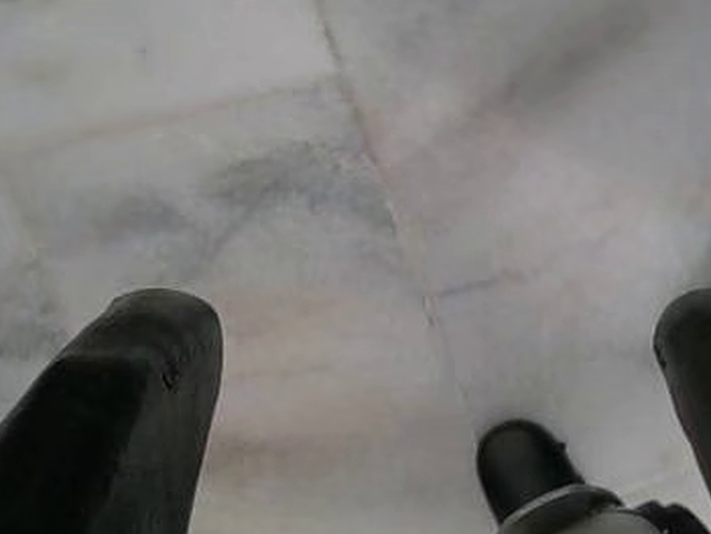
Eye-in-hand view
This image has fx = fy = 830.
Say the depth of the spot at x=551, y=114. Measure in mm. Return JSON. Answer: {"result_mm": 626}
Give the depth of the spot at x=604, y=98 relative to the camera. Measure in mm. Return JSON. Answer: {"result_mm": 622}
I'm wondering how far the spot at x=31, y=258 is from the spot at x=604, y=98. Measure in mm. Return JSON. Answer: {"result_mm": 468}
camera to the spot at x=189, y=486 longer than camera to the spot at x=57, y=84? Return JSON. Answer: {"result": false}
